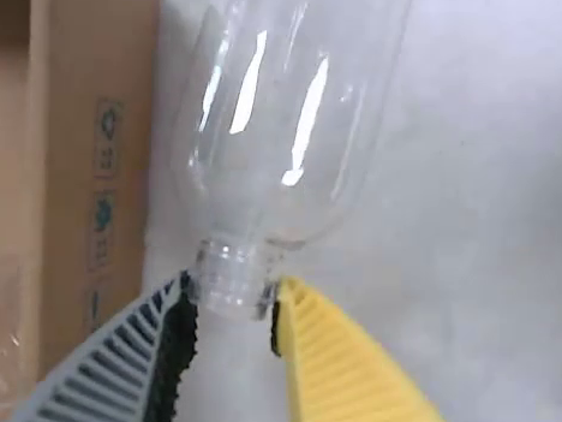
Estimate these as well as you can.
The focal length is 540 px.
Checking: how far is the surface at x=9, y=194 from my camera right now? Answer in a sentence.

The surface at x=9, y=194 appears at a camera distance of 7.0 inches.

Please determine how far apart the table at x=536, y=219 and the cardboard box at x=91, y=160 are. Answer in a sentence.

The 3D distance between the table at x=536, y=219 and the cardboard box at x=91, y=160 comes to 4.7 inches.

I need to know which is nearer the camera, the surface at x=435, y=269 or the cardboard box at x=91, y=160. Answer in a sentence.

The surface at x=435, y=269 and the cardboard box at x=91, y=160 differ in depth, and the closer of them is the cardboard box at x=91, y=160.

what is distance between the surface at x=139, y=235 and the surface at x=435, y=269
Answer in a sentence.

The direct distance between the surface at x=139, y=235 and the surface at x=435, y=269 works out to 3.6 inches.

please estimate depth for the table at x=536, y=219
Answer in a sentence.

The estimated depth of the table at x=536, y=219 from the camera is 5.9 inches.

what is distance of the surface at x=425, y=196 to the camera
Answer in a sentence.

Looking through the camera, the surface at x=425, y=196 is about 6.1 inches away.

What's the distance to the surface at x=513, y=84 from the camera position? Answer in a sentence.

In this image, the depth of the surface at x=513, y=84 is roughly 5.9 inches.

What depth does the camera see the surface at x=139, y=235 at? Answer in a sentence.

Looking through the camera, the surface at x=139, y=235 is about 6.7 inches away.

